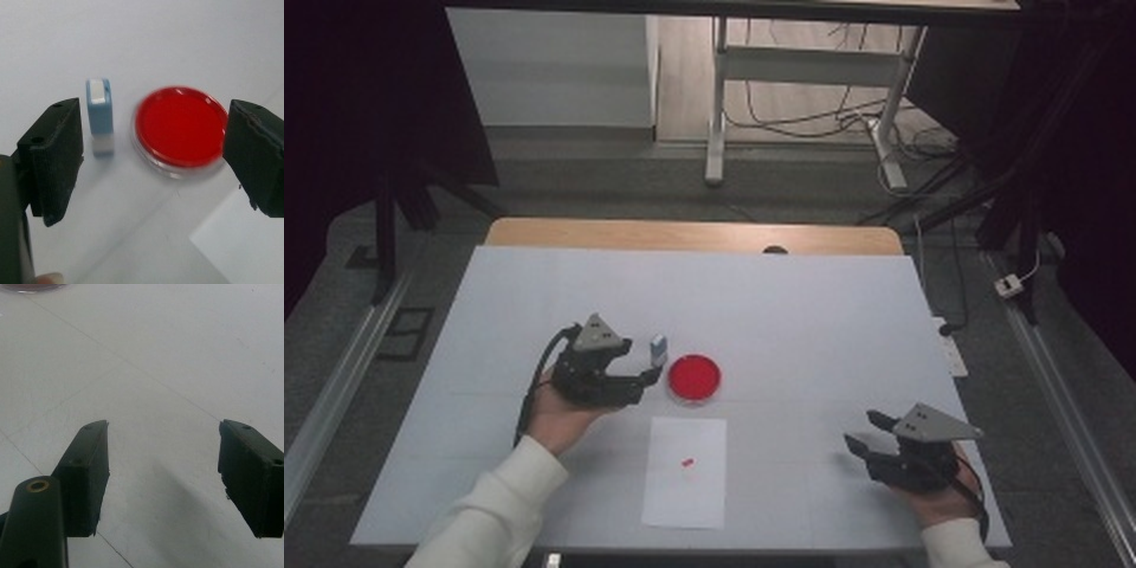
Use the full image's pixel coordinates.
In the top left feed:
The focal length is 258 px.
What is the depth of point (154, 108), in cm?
20.5
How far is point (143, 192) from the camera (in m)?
0.182
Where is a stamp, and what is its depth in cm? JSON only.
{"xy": [99, 116], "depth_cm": 17.4}
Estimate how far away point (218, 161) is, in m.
0.186
